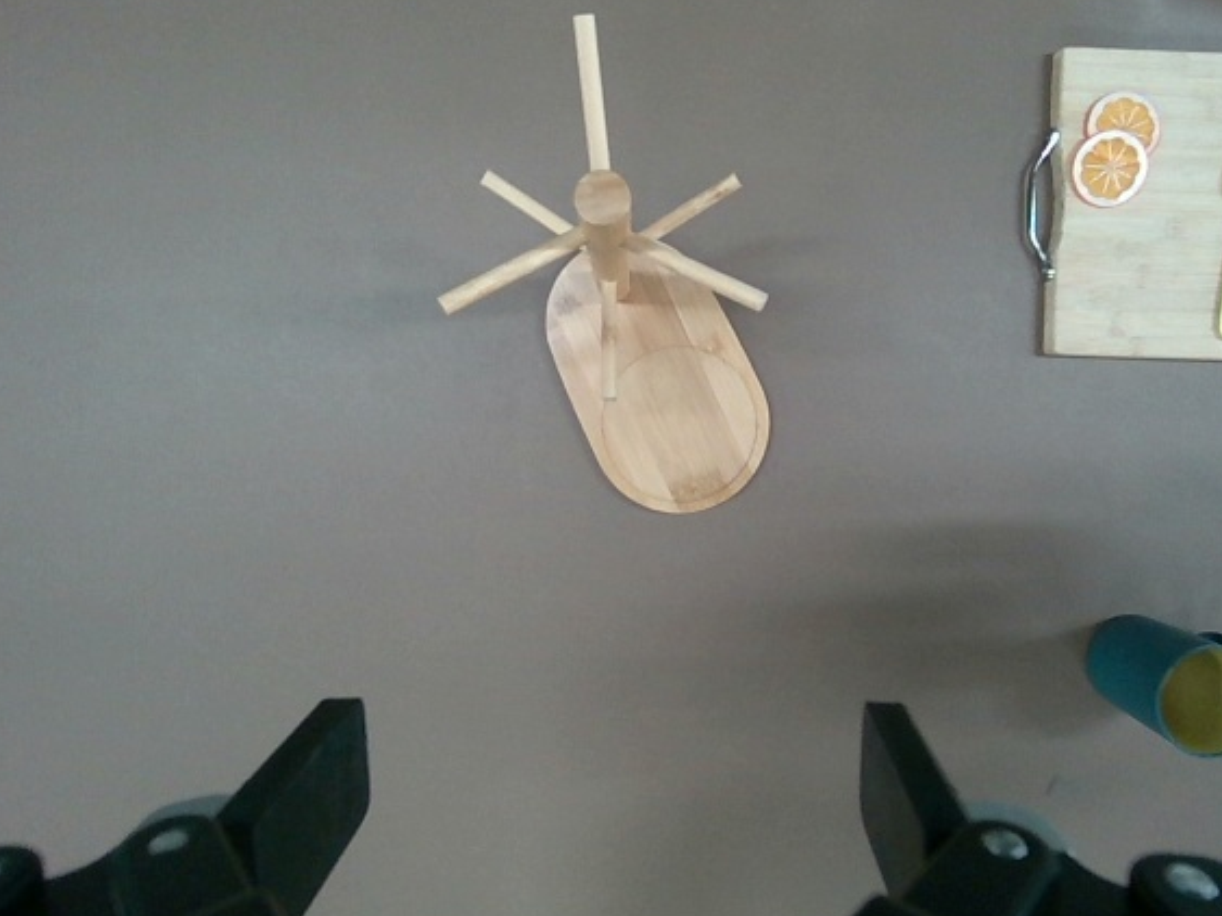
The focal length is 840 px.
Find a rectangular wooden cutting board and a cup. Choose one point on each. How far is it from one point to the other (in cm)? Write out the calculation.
Rectangular wooden cutting board: at (1140, 265), depth ≈ 65.5 cm
Cup: at (1188, 684), depth ≈ 63.3 cm
Gap across the image ≈ 32.3 cm
Depth gap = 65.5 - 63.3 = 2.2 cm
Distance = √(gap across the image² + depth gap²) = √(32.3² + 2.2²) = 32.4 cm
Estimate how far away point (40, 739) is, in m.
0.638
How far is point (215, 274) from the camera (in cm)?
63.3
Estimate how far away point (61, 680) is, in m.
0.638
